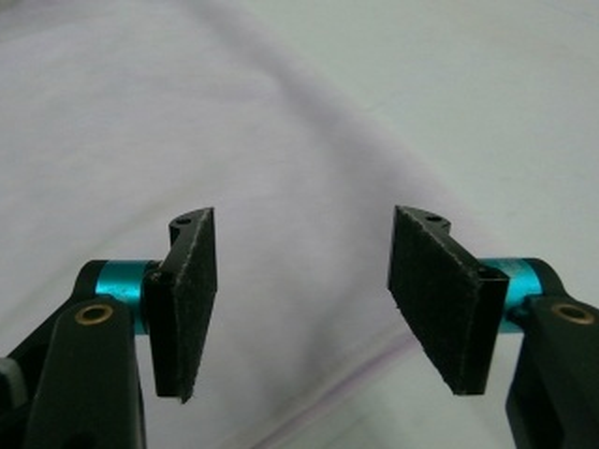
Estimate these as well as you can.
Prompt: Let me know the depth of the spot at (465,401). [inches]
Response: approximately 5.7 inches

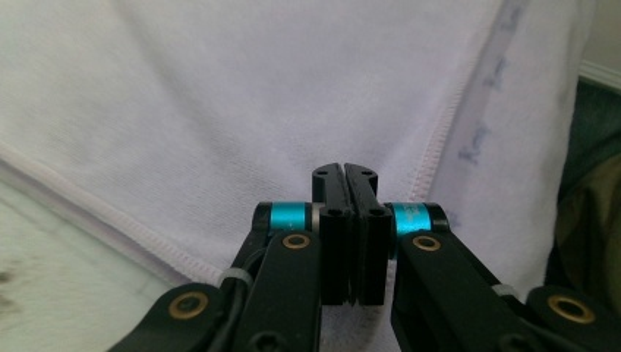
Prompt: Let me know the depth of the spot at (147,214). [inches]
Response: approximately 5.3 inches

